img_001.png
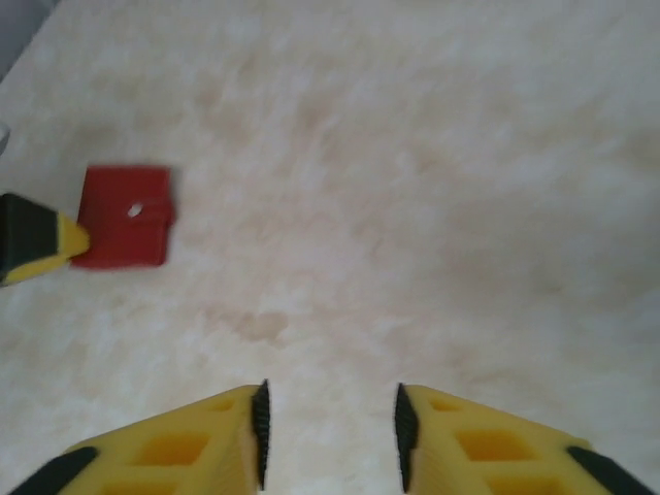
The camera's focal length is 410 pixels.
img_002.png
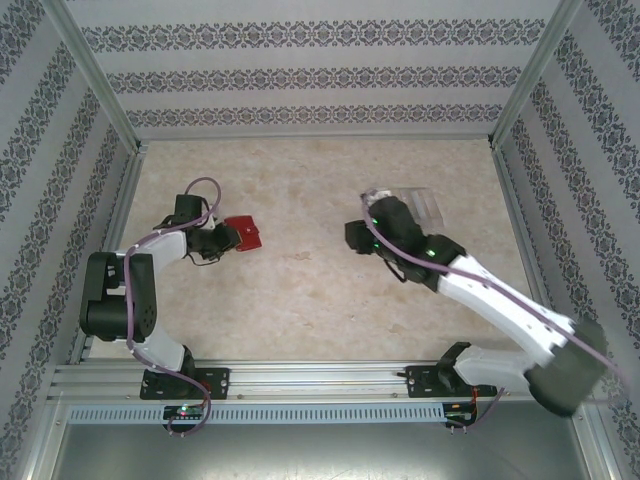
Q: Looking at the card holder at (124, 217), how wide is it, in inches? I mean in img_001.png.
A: about 3.5 inches
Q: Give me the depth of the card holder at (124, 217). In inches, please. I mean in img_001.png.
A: about 14.9 inches
